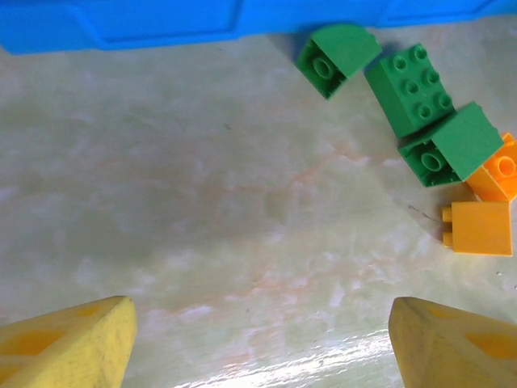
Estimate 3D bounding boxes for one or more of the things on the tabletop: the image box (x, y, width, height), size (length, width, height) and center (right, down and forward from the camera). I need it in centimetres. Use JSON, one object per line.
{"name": "orange toy block", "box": [443, 202, 69, 54], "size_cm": [3.0, 2.3, 3.0], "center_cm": [13.0, 2.1, 19.3]}

